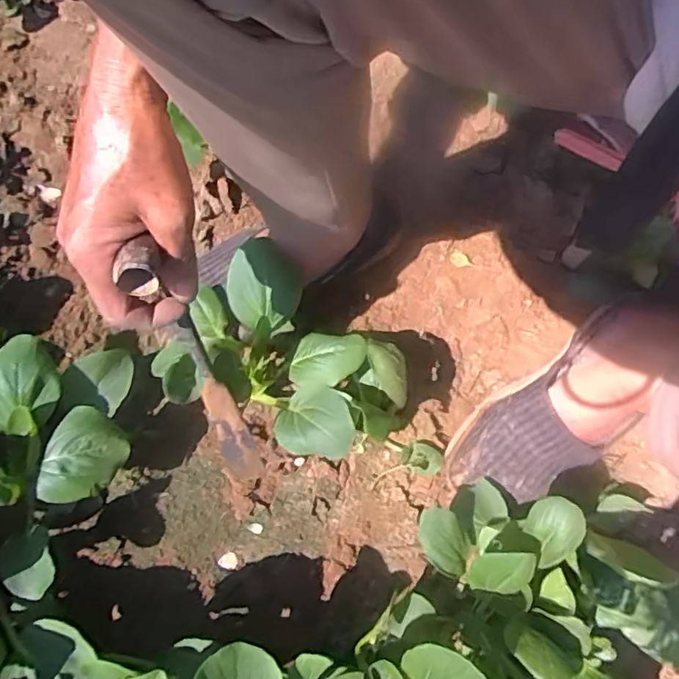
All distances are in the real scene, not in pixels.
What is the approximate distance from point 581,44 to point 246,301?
11.65 inches

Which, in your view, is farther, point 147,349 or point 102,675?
point 147,349

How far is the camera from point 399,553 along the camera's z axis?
0.49 metres

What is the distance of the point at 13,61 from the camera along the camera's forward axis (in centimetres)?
61.9

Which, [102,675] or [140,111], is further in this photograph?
[102,675]

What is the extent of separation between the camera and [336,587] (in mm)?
478

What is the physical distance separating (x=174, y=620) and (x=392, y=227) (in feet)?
1.31

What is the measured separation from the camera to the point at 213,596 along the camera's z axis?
0.47 metres

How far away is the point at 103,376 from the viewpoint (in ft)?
1.58

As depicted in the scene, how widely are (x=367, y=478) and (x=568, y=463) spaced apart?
6.53 inches

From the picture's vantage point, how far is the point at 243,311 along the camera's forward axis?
0.47 metres

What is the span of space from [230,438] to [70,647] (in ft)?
0.57

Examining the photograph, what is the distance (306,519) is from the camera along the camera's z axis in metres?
0.49

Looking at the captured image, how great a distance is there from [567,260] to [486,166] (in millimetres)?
130

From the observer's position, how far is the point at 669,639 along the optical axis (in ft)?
1.38

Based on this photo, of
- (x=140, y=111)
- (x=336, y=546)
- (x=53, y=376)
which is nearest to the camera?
(x=140, y=111)

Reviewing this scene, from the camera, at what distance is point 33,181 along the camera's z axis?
57.9cm

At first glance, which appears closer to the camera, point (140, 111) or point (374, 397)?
point (140, 111)

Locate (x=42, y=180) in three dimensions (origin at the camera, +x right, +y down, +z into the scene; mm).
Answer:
(-301, -162, 581)

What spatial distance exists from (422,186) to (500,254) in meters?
0.10

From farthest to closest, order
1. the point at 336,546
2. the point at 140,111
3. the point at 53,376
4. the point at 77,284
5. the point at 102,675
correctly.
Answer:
the point at 77,284
the point at 336,546
the point at 53,376
the point at 102,675
the point at 140,111

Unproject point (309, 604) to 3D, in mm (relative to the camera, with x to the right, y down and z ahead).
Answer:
(-24, 215, 476)

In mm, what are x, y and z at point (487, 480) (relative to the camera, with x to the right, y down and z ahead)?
(119, 114, 473)
